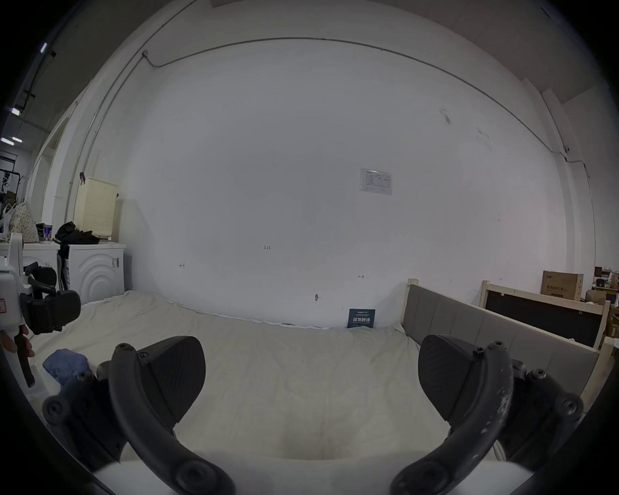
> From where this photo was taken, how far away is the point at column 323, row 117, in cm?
about 117.7cm
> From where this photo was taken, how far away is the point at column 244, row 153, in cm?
about 117.8cm
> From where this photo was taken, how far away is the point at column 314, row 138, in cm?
about 117.9cm
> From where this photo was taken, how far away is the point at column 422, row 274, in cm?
about 118.1cm
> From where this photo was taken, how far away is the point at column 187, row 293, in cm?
about 118.5cm
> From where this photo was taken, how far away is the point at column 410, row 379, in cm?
about 54.6cm
